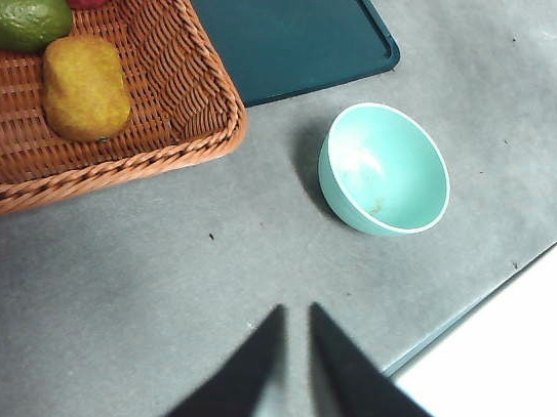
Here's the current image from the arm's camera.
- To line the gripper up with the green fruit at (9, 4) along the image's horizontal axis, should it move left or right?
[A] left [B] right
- A
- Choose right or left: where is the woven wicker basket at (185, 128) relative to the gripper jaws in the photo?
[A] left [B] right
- A
